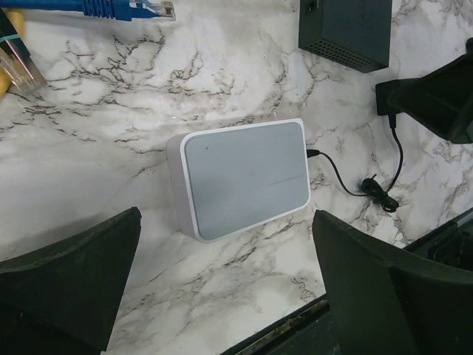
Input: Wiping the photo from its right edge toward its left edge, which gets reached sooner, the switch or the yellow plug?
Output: the switch
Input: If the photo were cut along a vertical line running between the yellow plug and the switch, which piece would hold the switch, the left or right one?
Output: right
